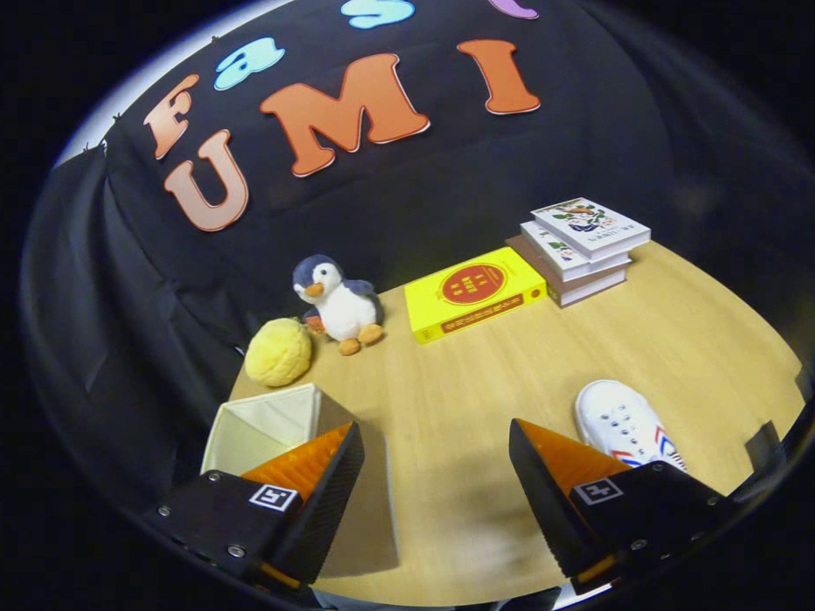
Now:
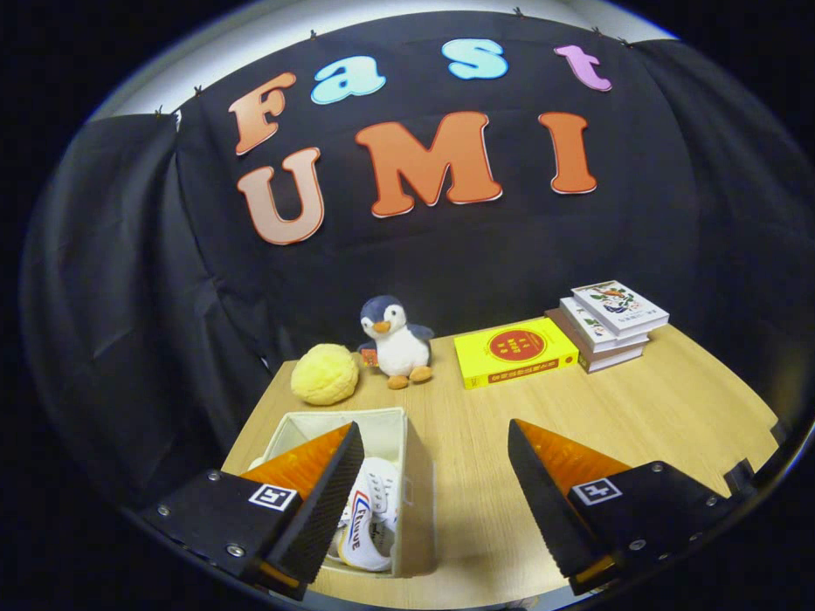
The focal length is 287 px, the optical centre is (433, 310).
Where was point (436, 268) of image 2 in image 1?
[374, 216]
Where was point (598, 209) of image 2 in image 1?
[547, 126]
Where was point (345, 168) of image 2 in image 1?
[257, 140]
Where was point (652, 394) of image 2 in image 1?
[644, 328]
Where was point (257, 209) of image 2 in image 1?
[187, 204]
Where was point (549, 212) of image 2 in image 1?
[489, 136]
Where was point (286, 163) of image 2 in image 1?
[201, 152]
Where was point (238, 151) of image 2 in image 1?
[157, 156]
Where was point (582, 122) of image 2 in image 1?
[509, 46]
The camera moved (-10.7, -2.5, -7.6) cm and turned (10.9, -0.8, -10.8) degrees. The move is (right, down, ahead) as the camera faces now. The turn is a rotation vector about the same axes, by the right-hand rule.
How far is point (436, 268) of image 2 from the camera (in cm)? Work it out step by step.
In image 1: (374, 216)
Lens distortion: too large to triangulate
Depth by eye ≈ 81.2 cm
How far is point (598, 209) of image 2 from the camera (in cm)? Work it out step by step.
In image 1: (547, 126)
Lens distortion: too large to triangulate
Depth by eye ≈ 71.6 cm
